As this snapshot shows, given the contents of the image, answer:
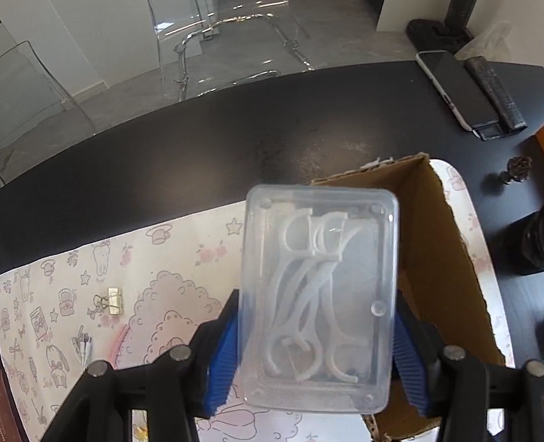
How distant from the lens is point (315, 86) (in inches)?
15.06

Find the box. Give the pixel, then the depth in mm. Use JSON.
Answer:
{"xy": [445, 266], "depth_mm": 209}

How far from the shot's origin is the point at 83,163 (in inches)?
15.03

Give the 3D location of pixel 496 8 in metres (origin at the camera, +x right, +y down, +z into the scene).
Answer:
(1.118, -1.135, 0.892)

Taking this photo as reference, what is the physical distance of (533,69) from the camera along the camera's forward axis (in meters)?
0.386

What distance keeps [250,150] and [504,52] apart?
5.141ft

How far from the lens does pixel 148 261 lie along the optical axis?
1.090ft

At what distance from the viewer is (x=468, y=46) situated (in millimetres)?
1087

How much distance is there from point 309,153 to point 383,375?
0.959ft

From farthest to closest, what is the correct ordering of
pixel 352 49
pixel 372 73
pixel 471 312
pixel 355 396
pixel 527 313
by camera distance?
pixel 352 49, pixel 372 73, pixel 527 313, pixel 471 312, pixel 355 396

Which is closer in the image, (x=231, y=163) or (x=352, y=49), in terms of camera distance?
(x=231, y=163)

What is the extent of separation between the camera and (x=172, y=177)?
0.359m

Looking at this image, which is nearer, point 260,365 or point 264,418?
point 260,365

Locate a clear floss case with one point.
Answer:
(320,300)

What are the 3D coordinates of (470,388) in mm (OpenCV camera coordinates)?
(49, 44, 54)

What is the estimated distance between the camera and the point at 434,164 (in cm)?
33.8

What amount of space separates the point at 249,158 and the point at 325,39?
1.391 meters

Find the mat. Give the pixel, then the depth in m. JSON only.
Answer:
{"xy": [70, 286], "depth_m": 0.332}

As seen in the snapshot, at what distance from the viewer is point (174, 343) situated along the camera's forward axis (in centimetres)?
30.3

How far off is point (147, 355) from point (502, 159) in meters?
0.553
